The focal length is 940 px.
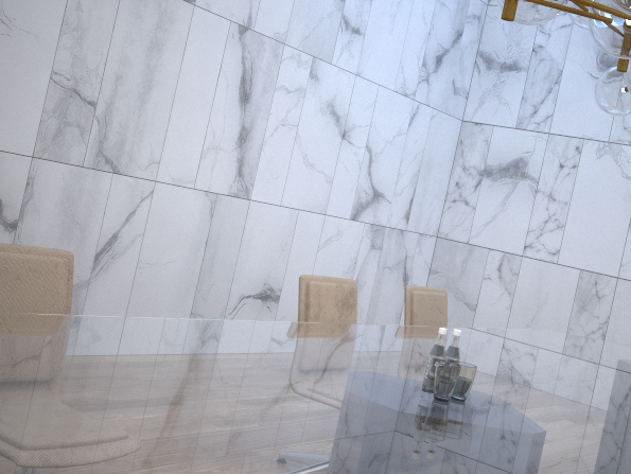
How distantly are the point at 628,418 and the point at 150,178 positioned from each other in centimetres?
409

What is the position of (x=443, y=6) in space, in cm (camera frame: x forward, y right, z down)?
(906, 125, -225)

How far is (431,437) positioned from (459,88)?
7.56 m

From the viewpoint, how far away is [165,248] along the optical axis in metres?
6.82

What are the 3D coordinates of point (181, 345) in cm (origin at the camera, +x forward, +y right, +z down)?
(299, -41, 34)

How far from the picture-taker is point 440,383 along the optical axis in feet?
9.58

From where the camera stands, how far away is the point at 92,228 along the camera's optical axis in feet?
20.6

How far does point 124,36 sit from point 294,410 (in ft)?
14.1

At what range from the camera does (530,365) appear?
4.25 metres

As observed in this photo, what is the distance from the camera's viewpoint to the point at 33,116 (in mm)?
5766

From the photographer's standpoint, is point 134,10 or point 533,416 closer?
point 533,416

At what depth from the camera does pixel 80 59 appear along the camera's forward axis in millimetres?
5940

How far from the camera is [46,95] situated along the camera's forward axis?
5.81 meters

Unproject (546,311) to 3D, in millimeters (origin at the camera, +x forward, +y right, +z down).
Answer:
(9008, 2246, 724)

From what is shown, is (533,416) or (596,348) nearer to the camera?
(533,416)

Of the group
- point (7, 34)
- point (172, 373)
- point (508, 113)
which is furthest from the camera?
point (508, 113)

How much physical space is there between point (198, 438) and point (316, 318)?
2678 mm

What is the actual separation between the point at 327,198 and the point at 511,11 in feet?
17.6

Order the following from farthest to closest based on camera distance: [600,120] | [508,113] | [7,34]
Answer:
[508,113], [600,120], [7,34]

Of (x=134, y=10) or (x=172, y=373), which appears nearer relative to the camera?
(x=172, y=373)

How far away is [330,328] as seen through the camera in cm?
410

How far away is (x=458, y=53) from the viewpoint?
9.44m

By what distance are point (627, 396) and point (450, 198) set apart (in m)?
5.96
